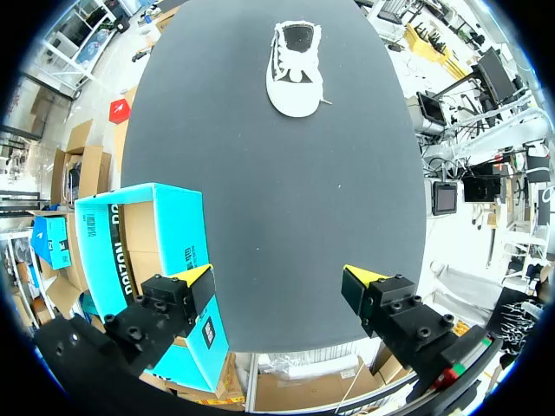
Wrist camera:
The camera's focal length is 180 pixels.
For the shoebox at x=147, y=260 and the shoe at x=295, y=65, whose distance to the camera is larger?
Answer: the shoebox
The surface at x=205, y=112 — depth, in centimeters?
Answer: approx. 30.9 centimeters
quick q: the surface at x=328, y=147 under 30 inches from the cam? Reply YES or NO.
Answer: YES
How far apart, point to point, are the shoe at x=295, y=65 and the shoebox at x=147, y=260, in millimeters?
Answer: approx. 465 millimeters
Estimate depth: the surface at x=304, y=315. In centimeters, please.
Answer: approx. 31.6 centimeters
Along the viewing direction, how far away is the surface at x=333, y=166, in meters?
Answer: approx. 0.316 meters
